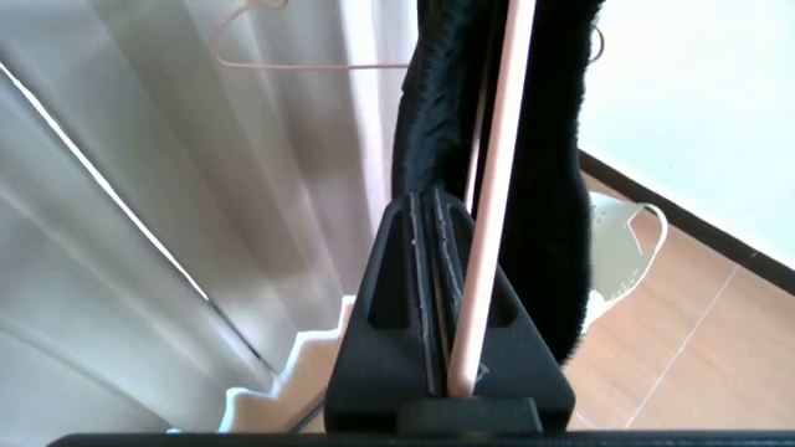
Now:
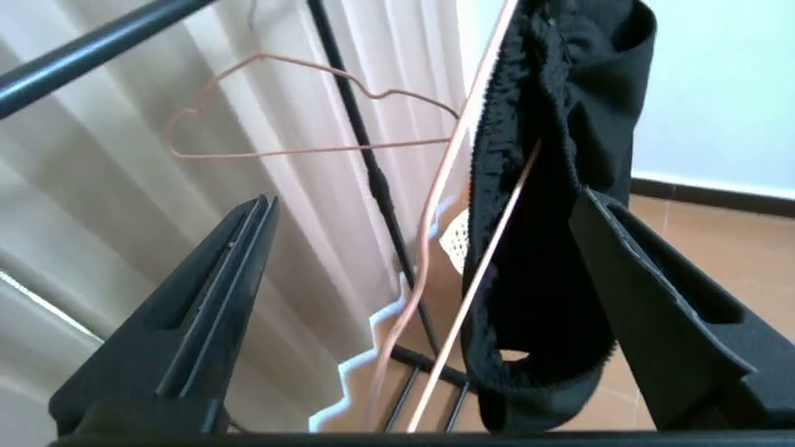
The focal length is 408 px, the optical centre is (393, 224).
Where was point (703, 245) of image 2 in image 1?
[757, 325]
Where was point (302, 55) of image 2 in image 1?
out of view
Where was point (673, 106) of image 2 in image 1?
out of view
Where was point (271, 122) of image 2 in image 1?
[366, 26]
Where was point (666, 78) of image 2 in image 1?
out of view
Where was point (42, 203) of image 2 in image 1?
[97, 31]
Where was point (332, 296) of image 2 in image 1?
[359, 229]
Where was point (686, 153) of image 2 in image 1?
[791, 224]
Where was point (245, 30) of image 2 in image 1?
out of view
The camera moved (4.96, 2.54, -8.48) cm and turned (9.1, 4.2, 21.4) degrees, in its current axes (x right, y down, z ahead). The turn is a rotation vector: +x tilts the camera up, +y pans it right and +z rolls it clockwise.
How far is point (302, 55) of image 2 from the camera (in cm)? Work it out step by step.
In image 1: out of view, so can't triangulate
Depth by eye ≈ 88.3 cm
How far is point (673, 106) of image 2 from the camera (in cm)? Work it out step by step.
In image 1: out of view, so can't triangulate
Depth by eye ≈ 136.1 cm
